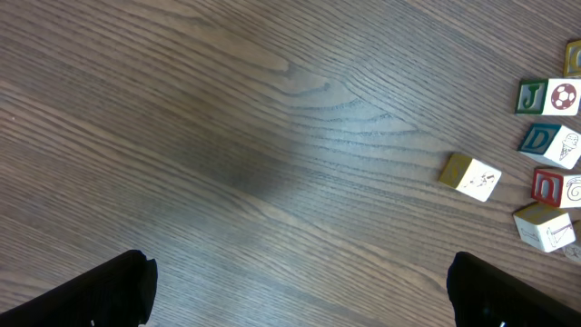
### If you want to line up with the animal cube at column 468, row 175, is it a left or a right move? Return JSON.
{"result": "right"}

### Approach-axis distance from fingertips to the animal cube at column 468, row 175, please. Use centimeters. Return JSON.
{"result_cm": 15.0}

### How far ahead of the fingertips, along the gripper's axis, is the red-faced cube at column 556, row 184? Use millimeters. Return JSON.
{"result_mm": 159}

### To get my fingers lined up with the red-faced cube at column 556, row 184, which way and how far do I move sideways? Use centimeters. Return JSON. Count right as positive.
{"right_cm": 24.0}

